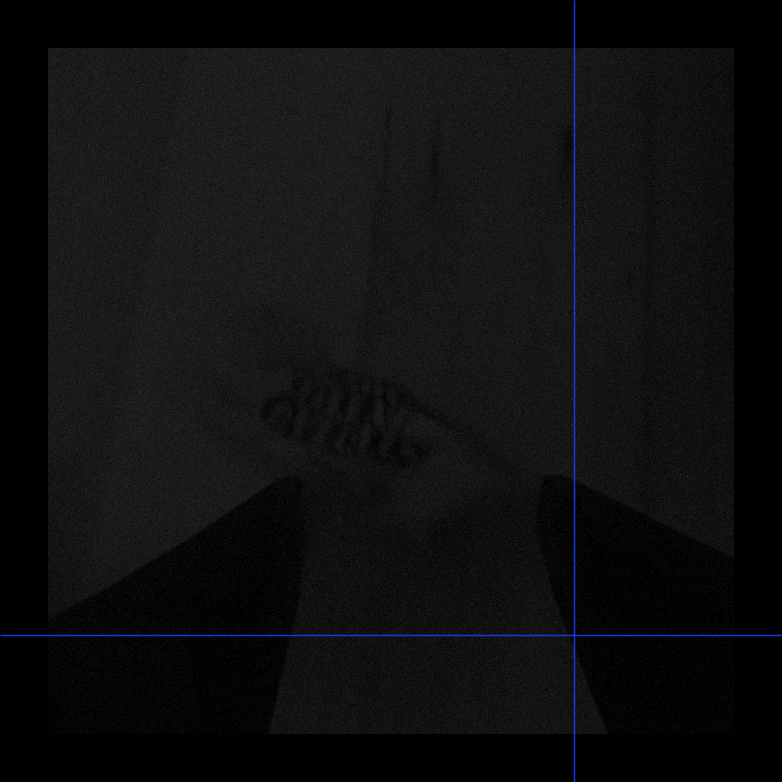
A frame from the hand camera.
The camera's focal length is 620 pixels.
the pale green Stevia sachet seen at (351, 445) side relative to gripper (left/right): left
